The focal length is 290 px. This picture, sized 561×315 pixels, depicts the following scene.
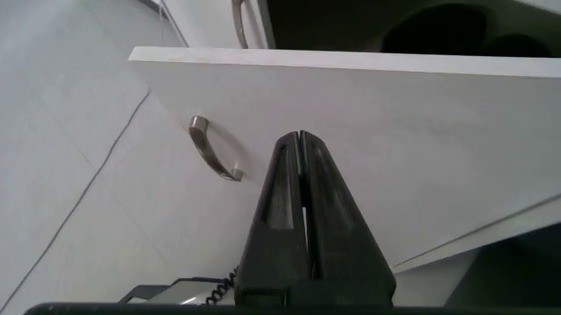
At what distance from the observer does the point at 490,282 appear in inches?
27.50

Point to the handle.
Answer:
(213, 150)

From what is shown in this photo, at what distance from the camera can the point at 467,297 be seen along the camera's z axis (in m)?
0.73

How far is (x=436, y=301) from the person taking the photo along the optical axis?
0.83m
